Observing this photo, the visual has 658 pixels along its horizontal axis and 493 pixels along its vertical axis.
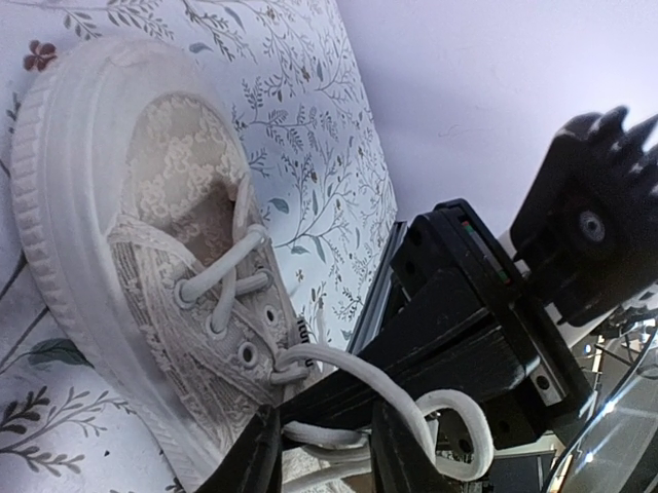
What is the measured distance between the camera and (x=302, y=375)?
0.122 m

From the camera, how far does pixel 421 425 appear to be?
8.1 centimetres

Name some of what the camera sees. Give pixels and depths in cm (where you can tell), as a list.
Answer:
- shoe (154, 205): 11.0 cm
- lace (339, 359)

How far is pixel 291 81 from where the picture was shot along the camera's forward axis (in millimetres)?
303

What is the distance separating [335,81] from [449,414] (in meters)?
0.408

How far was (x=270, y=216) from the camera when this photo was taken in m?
0.241

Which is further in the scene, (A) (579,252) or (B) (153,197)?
(B) (153,197)

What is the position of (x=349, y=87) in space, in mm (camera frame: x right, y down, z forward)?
(34, -224, 477)

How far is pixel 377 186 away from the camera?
21.04 inches

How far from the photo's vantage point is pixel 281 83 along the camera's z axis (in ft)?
0.925

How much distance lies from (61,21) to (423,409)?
20.0cm

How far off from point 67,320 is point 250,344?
0.062m

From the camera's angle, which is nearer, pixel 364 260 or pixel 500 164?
pixel 364 260

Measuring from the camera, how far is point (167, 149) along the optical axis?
10.6cm

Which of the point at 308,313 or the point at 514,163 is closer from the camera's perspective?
the point at 308,313

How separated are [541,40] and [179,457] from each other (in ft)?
2.341

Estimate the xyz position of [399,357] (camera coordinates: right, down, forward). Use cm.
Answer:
(2.2, 3.5, 10.0)

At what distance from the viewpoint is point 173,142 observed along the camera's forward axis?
0.108 metres
